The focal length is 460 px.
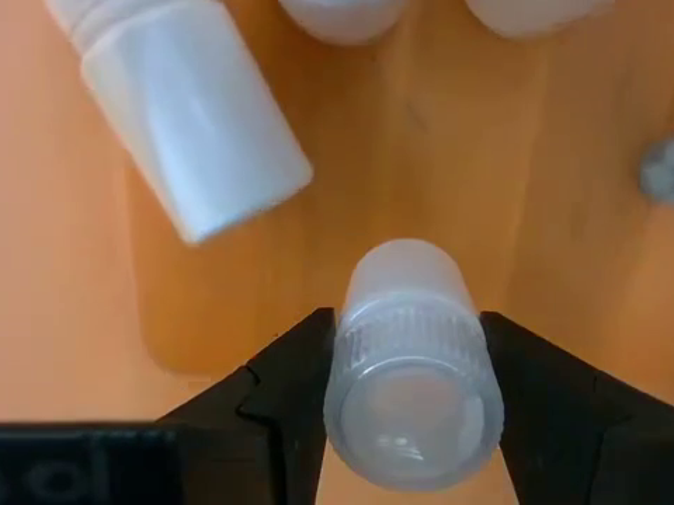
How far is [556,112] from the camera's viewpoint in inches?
5.66

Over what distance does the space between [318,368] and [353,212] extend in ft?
0.266

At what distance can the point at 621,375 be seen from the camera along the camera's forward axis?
0.546 feet

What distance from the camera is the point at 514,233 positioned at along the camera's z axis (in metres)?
0.155

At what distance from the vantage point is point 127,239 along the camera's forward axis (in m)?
0.165

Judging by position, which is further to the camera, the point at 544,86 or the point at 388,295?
the point at 544,86

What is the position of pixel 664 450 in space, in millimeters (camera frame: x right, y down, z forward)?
(35, 21, 46)

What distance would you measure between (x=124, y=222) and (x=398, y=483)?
0.127 m

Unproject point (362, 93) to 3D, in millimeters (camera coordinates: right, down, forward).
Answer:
(9, -51, 147)

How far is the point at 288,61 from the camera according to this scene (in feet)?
0.479

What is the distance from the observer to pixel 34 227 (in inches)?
6.57

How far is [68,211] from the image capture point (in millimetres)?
164

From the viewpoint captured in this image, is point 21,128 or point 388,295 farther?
point 21,128

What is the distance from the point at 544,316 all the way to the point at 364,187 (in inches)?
3.21

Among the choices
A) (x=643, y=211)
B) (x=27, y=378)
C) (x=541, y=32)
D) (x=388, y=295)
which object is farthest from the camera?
(x=27, y=378)

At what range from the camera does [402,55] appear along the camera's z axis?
0.143m

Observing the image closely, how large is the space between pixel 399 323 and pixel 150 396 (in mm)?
132

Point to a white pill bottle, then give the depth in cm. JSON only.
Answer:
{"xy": [413, 368], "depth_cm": 8.2}
